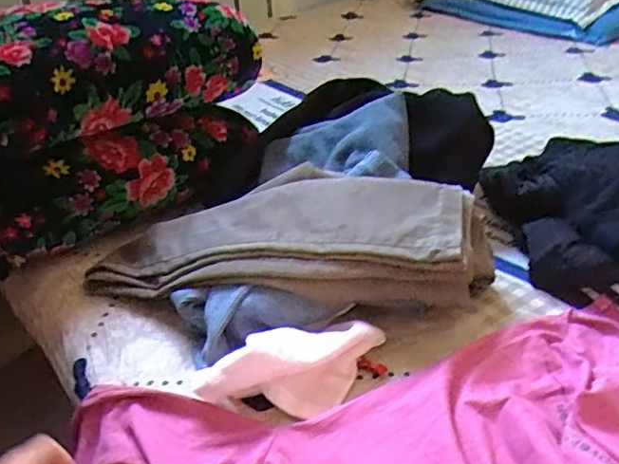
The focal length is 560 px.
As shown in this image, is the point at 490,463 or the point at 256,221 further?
the point at 256,221

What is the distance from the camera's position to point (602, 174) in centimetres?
72.6

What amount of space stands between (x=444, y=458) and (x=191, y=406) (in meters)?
0.231

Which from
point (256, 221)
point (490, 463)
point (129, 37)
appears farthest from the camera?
point (129, 37)

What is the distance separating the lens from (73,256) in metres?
0.705

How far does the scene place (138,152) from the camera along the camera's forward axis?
0.727 meters

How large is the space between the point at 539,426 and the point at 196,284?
35.5 cm

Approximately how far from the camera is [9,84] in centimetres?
60.0

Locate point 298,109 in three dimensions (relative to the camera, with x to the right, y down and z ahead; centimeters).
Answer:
(-1.9, -20.5, 93.4)

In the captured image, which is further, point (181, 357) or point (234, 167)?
point (234, 167)

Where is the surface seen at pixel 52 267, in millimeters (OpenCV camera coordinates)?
(-313, 43, 670)

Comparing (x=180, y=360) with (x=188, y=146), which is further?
(x=188, y=146)

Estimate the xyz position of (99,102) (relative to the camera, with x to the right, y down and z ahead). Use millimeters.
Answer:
(-253, -155, 666)

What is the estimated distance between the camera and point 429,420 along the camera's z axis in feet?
1.587

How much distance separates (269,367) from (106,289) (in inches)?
9.92

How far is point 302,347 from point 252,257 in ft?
0.378

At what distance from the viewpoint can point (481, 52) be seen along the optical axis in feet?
5.348

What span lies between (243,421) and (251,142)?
1.595ft

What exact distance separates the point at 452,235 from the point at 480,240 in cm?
7.3

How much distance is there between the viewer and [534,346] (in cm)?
56.9

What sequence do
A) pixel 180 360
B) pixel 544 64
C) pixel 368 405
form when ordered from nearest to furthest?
pixel 368 405, pixel 180 360, pixel 544 64

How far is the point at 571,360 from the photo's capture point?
555 mm

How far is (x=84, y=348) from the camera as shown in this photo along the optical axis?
0.579 meters
